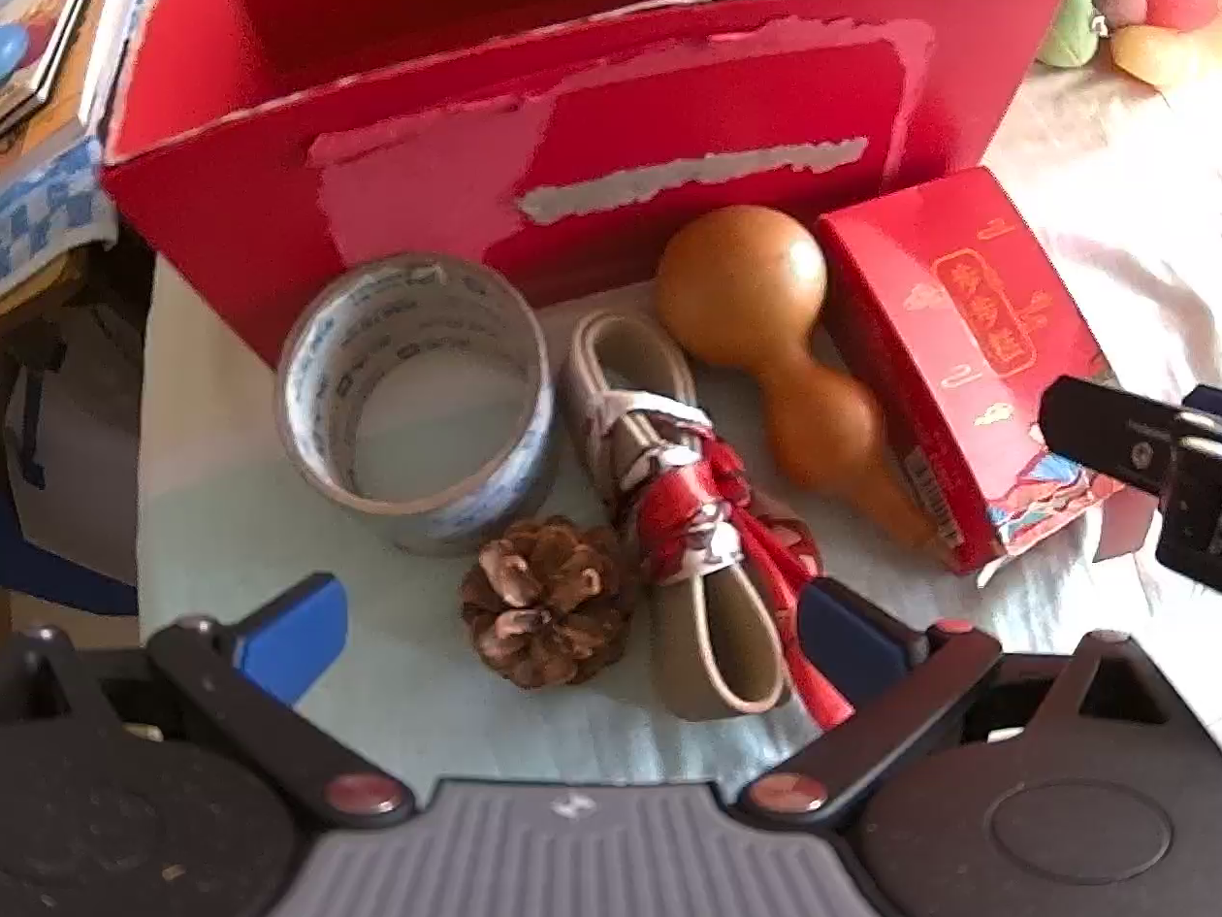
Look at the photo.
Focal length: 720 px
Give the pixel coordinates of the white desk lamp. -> no white desk lamp in this image
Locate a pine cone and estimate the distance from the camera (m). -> (548, 603), 0.20 metres
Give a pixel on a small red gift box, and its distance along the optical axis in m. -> (965, 355), 0.21 metres
